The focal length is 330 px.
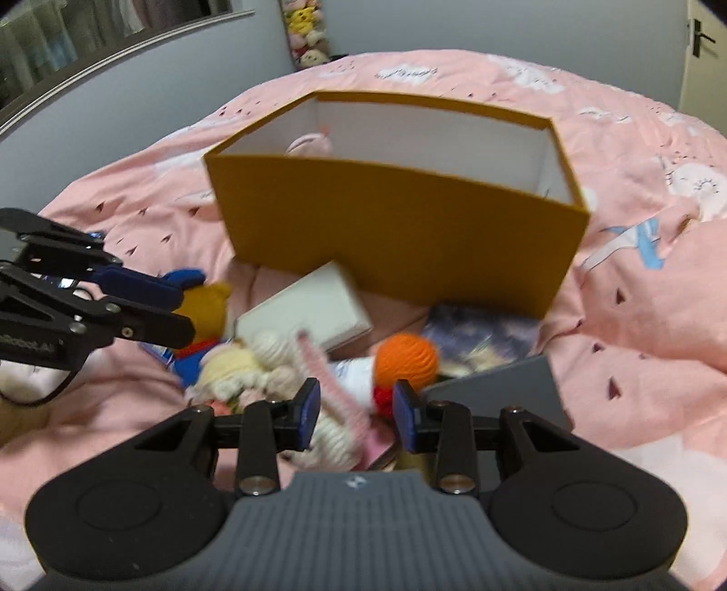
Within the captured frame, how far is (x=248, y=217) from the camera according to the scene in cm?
28.2

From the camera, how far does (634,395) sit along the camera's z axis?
153 mm

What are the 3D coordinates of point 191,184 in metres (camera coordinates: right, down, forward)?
(-0.221, -0.163, 0.397)

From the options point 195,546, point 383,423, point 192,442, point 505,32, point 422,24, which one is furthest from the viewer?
point 422,24

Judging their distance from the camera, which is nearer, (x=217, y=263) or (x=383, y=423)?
(x=383, y=423)

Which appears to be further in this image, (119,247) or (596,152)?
(596,152)

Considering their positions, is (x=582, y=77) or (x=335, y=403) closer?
(x=335, y=403)

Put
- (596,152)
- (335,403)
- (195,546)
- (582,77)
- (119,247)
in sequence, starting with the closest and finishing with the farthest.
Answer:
(195,546), (335,403), (119,247), (596,152), (582,77)

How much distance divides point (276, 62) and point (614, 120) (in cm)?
205.2

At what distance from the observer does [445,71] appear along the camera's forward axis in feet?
2.326

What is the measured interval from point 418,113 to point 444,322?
0.857 ft

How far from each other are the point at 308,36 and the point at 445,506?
2.477 metres

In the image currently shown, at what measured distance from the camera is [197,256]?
324mm

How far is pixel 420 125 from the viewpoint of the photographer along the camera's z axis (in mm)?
362

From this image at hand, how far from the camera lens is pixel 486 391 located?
157 mm

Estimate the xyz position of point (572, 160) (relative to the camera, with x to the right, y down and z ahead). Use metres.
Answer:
(0.273, -0.185, 0.339)

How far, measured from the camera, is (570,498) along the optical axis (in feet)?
0.150

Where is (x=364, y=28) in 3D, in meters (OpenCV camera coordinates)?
(0.047, -1.823, 1.683)

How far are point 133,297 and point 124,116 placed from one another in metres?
1.540

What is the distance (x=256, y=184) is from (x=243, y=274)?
0.338ft

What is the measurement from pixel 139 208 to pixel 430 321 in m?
0.382

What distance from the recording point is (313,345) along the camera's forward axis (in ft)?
0.696

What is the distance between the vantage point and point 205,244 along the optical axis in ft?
1.103
